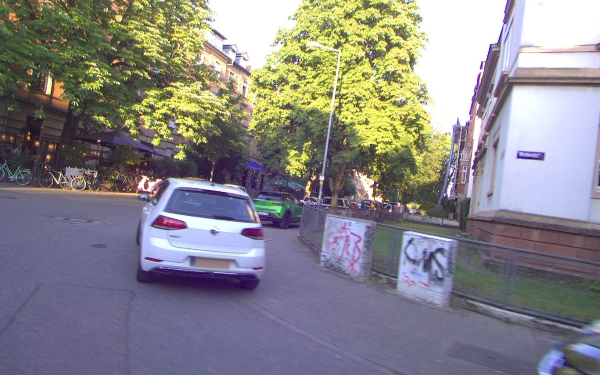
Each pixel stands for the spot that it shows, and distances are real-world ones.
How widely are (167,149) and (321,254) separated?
30.9 meters

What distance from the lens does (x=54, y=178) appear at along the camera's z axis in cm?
1827

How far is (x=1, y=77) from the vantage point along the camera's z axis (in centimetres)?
1292

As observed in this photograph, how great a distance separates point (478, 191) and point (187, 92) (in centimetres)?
1703

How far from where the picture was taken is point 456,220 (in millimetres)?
44948

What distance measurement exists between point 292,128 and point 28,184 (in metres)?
14.5

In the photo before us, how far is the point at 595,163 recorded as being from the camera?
9.51 metres

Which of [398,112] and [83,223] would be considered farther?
[398,112]

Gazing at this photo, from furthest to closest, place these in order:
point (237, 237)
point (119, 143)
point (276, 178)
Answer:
point (276, 178), point (119, 143), point (237, 237)

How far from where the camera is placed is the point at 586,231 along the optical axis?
9.43 m

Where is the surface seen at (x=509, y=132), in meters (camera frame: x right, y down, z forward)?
(5.39, -1.37, 10.18)

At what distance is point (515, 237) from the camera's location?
9.90 meters

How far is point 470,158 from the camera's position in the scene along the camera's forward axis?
47.4 metres

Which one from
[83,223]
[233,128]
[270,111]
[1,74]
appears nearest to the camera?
[83,223]

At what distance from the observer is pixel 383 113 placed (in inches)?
818

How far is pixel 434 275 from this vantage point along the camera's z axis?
6316 mm

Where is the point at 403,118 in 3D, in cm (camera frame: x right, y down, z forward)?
(574, -369, 2161)

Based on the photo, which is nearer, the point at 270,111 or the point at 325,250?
the point at 325,250

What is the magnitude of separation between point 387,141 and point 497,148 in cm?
552

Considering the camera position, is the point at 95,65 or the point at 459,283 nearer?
the point at 459,283

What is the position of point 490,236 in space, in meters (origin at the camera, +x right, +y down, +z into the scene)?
(5.22, 1.29, 10.84)

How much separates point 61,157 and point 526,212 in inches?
884

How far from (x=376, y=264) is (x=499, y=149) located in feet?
22.7
